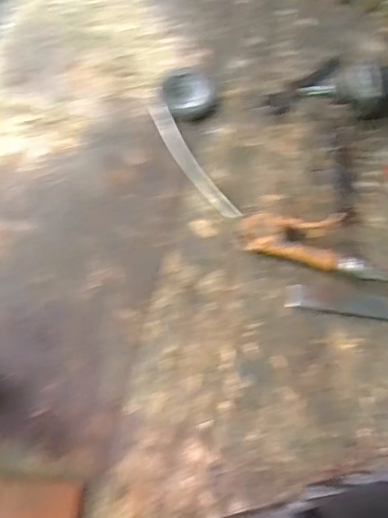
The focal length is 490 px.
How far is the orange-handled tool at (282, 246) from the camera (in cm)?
62.4
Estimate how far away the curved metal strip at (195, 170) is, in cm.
67.9
